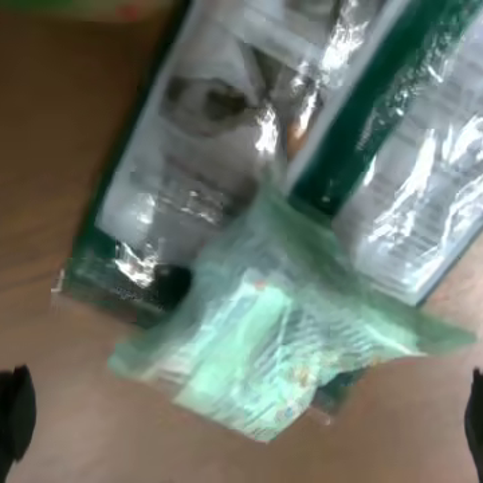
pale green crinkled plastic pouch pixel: (271, 334)
